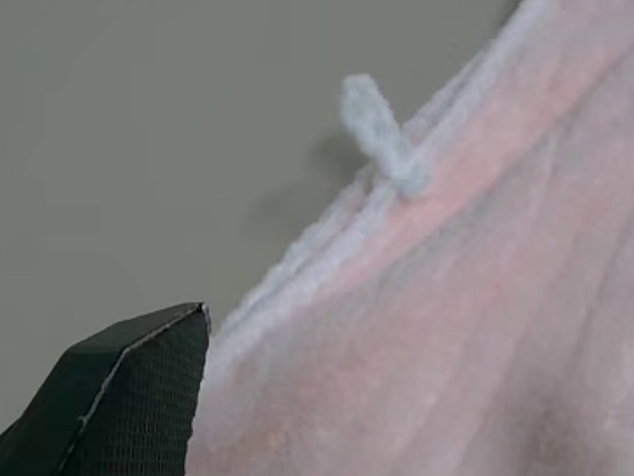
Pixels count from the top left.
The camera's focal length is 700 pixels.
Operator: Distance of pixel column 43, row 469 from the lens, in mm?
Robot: It's roughly 63 mm from the lens.
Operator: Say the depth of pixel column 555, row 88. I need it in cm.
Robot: Close to 22.3 cm.
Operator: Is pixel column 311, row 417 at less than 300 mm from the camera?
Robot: yes
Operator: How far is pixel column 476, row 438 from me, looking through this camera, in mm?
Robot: Looks like 145 mm.
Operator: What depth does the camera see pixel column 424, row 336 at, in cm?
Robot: It's about 16.3 cm away.
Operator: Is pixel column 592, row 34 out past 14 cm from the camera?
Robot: yes
